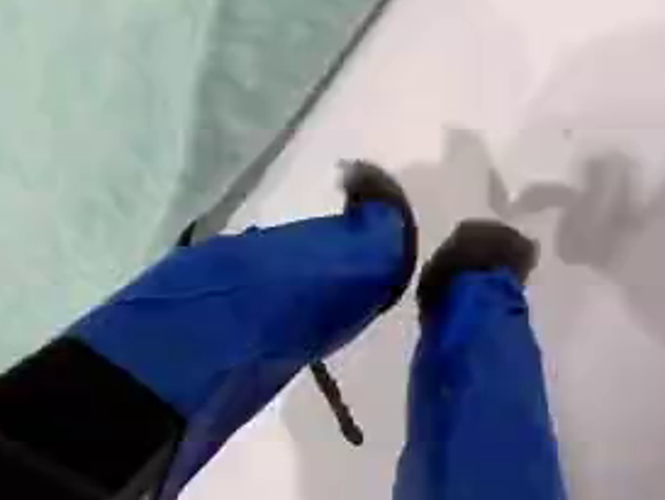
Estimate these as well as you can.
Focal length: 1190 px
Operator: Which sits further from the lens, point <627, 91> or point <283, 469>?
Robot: point <283, 469>
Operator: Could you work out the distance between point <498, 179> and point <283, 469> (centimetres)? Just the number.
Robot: 6.9
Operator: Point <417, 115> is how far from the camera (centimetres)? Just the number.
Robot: 21.0
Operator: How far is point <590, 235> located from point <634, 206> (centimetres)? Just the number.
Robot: 0.9
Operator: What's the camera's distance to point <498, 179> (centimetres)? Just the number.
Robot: 20.0
